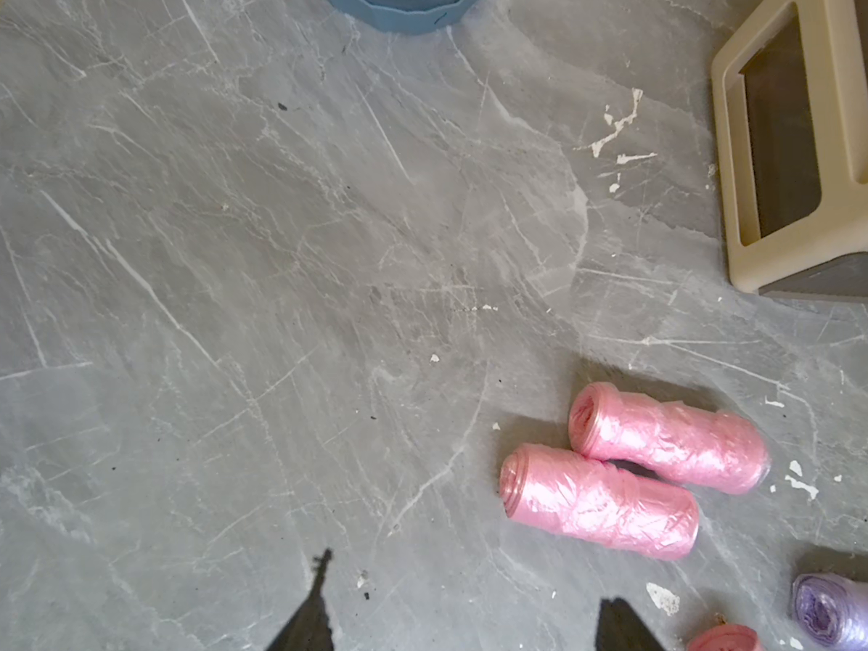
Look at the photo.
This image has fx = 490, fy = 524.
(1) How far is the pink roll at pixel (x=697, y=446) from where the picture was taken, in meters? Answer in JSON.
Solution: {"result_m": 0.257}
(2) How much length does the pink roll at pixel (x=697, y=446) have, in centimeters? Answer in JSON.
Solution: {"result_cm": 10.7}
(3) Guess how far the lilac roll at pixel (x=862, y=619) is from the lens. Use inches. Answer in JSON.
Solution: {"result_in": 10.1}
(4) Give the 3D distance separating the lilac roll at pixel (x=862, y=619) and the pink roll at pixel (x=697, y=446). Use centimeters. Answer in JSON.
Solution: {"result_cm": 12.2}
